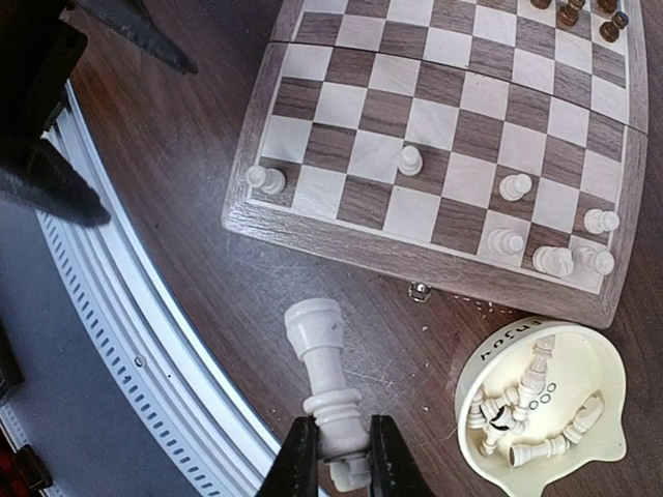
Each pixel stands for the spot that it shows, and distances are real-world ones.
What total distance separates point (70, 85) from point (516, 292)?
49.1cm

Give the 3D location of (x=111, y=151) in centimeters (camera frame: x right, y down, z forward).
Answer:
(-22.1, -9.2, 28.9)

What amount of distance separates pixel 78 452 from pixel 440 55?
588 mm

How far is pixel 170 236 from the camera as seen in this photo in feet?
0.91

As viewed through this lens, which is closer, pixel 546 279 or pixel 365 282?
pixel 546 279

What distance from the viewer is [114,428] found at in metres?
0.30

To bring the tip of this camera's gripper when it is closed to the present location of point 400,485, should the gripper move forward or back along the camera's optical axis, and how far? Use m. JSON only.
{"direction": "back", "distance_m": 0.032}

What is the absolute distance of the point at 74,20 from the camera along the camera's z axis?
12.00 inches

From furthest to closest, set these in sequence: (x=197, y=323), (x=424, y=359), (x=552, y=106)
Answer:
1. (x=197, y=323)
2. (x=424, y=359)
3. (x=552, y=106)

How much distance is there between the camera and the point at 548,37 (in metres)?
0.19

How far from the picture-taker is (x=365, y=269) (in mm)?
245

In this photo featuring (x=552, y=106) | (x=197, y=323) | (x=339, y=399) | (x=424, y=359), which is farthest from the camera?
(x=197, y=323)

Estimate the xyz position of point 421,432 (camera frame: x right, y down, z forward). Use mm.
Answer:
(66, 145, 241)

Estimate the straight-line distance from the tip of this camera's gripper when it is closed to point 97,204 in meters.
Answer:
0.11

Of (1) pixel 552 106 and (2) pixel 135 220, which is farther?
(2) pixel 135 220

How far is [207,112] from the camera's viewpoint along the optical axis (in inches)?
10.47

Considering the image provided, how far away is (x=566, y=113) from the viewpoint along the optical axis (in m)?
0.19

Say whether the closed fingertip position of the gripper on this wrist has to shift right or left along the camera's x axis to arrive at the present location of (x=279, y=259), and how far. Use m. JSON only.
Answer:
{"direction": "left", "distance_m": 0.044}

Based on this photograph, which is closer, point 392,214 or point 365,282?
point 392,214

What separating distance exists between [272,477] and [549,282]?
0.668ft

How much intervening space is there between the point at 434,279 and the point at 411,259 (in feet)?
0.06

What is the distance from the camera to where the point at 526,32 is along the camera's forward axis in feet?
0.63

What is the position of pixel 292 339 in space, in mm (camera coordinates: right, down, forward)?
(-13, 27, 99)

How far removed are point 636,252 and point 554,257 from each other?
4.57 inches

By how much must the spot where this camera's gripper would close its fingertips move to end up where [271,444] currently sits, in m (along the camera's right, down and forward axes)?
(-0.057, 0.116, 0.172)

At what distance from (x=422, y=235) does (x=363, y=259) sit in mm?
40

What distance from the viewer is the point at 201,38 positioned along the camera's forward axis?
266 mm
